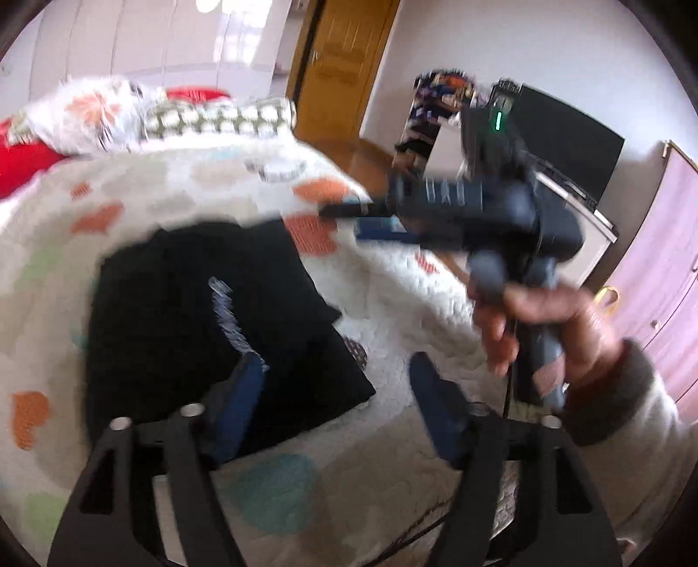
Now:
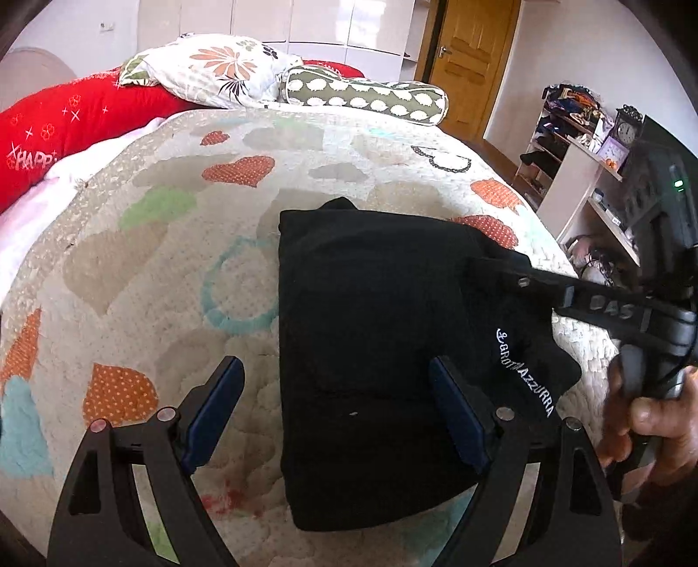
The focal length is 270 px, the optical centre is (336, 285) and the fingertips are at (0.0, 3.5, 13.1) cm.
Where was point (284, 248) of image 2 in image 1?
[104, 284]
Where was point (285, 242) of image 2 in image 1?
[105, 280]
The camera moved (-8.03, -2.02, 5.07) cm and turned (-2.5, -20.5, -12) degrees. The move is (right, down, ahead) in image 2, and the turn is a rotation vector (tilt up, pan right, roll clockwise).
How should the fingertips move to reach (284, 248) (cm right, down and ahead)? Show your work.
In image 1: (104, 284)
Lens distortion: too large to triangulate
Depth by eye ≈ 18.1 cm
Right of the camera = (x − centre x) × depth ÷ focal length = (284 − 336) × 18.1 ÷ 270 = -3.5 cm
Down from the camera = (y − centre y) × depth ÷ focal length = (248 − 285) × 18.1 ÷ 270 = -2.5 cm
From the fingertips = (right, down, depth) − fingertips = (-3.5, -2.5, 18.1) − (0.0, 3.5, 13.1) = (-3.5, -6.0, 5.0) cm
Would the fingertips close on that exact spot? no
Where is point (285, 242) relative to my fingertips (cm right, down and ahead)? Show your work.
In image 1: (105, 280)
Lens distortion: too large to triangulate
Depth by eye ≈ 18.5 cm
Right of the camera = (x − centre x) × depth ÷ focal length = (285 − 336) × 18.5 ÷ 270 = -3.5 cm
Down from the camera = (y − centre y) × depth ÷ focal length = (242 − 285) × 18.5 ÷ 270 = -2.9 cm
From the fingertips = (right, down, depth) − fingertips = (-3.5, -2.9, 18.5) − (0.0, 3.5, 13.1) = (-3.5, -6.4, 5.4) cm
Would the fingertips close on that exact spot? no
